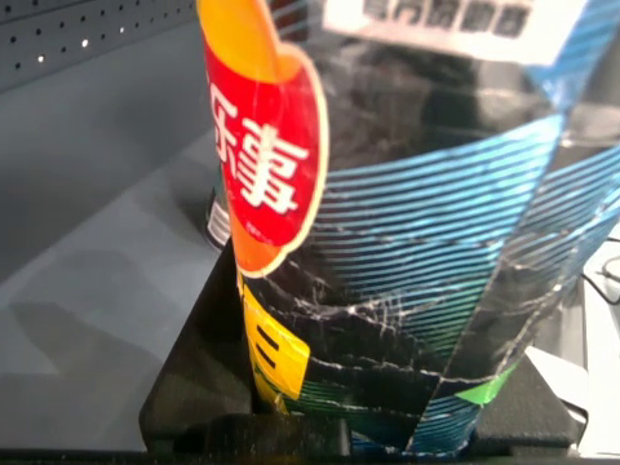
**Question:** Out of the spot at (115, 227) and the spot at (101, 348), which one is the farther away?
A) the spot at (115, 227)
B) the spot at (101, 348)
**Answer:** A

**Question:** How far is the spot at (131, 102) away from the spot at (159, 229)?
A) 26.7 cm
B) 9.4 cm
C) 15.8 cm
D) 5.6 cm
**Answer:** C

**Question:** Can you tell how far the spot at (159, 229) is from the camera?
A) 31.3 cm
B) 18.3 cm
**Answer:** A

**Question:** Quick one: the spot at (131, 102) nearer the lens than the spot at (191, 252)?
A) No
B) Yes
**Answer:** A

